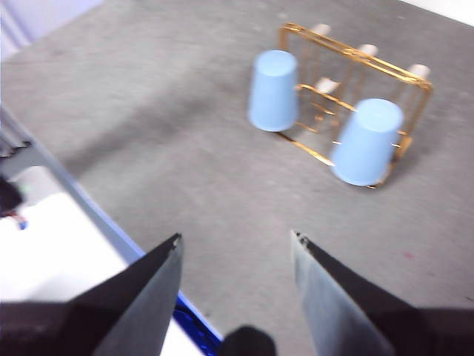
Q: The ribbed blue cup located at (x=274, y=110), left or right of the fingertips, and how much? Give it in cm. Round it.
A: right 5 cm
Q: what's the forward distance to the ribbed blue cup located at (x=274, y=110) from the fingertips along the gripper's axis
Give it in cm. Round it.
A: 42 cm
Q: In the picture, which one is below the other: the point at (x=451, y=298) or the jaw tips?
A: the point at (x=451, y=298)
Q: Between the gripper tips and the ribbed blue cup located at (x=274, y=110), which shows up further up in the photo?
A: the ribbed blue cup located at (x=274, y=110)
